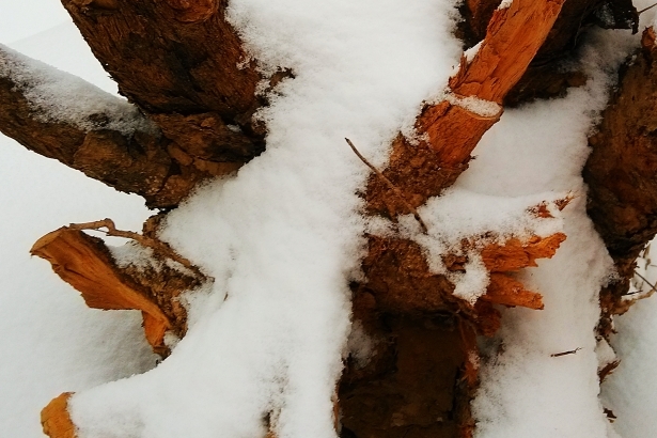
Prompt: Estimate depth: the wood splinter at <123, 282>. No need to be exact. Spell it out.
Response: fifty-six centimetres

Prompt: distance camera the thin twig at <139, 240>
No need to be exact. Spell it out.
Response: fifty-five centimetres

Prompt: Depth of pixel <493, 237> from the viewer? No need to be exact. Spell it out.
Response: fifty centimetres

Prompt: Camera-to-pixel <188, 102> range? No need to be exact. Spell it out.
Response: fifty-three centimetres

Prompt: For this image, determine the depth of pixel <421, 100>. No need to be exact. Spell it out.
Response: fifty-one centimetres

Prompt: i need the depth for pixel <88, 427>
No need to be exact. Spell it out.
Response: fifty centimetres

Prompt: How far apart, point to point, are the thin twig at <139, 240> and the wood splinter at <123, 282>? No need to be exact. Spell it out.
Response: four centimetres

